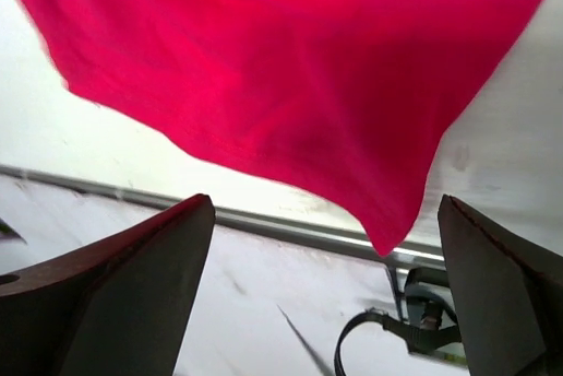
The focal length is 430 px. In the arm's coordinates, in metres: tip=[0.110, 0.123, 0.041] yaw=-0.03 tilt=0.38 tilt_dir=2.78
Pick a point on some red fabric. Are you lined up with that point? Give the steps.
Red fabric: at (303, 34)
Where the gripper would land: (353, 151)
Offset right in the image ≈ -0.018 m
Offset up in the image ≈ 0.046 m
Image right, in the arm's axes = (cos(yaw), sin(yaw)) = (cos(-0.03), sin(-0.03)) = (1.000, -0.030)
Image up, in the arm's axes = (-sin(yaw), cos(yaw)) = (0.030, 1.000)
Move = offset right × image right + offset up × image up = -0.018 × (1.000, -0.030) + 0.046 × (0.030, 1.000) = (-0.017, 0.047) m
Target = tip + move = (0.110, 0.123) + (-0.017, 0.047) = (0.093, 0.170) m
Length of the move = √((-0.017)² + 0.047²) = 0.050 m
Lined up (within 0.02 m)? 0.050 ≥ 0.02, so no
